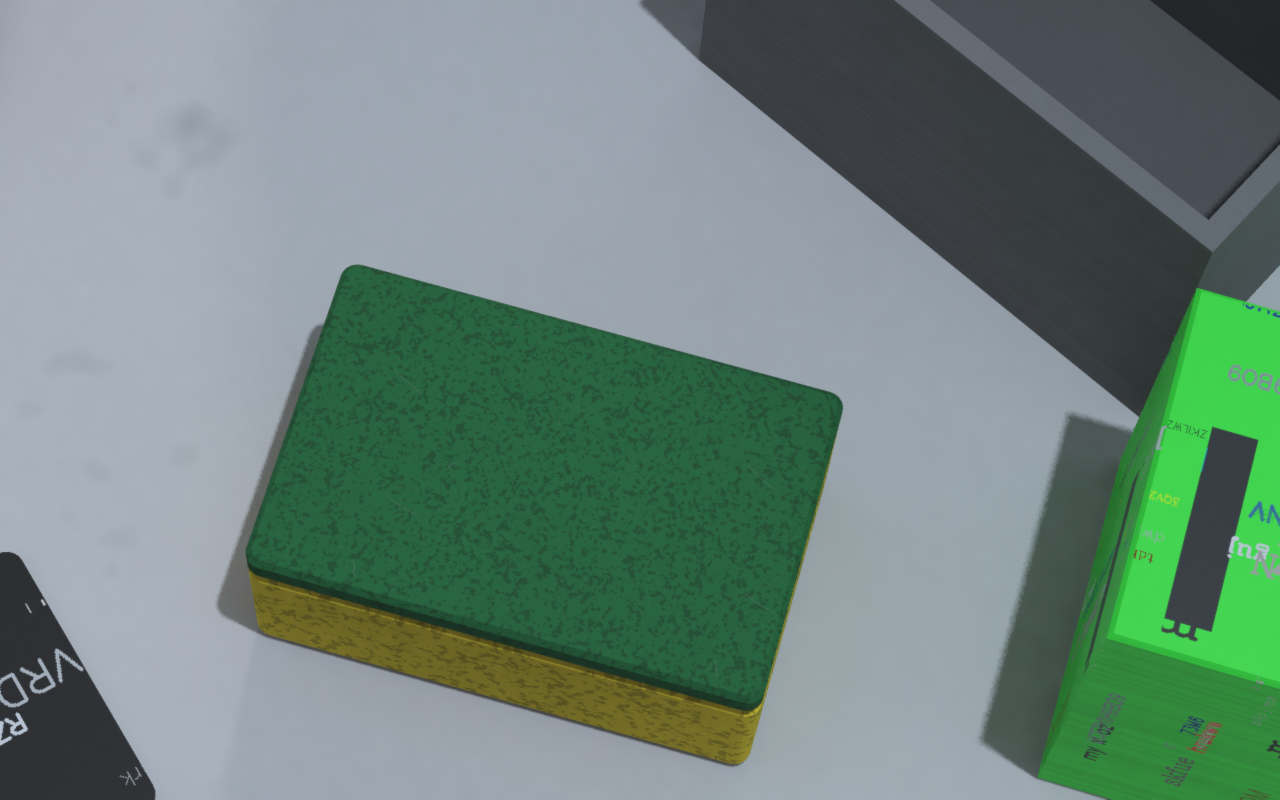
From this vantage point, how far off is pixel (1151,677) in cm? About 54.3 cm
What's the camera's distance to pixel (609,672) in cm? About 57.2 cm
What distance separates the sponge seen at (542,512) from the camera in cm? About 57.8 cm
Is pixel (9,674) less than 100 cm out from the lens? Yes
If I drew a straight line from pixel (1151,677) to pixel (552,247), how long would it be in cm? About 15.2 cm
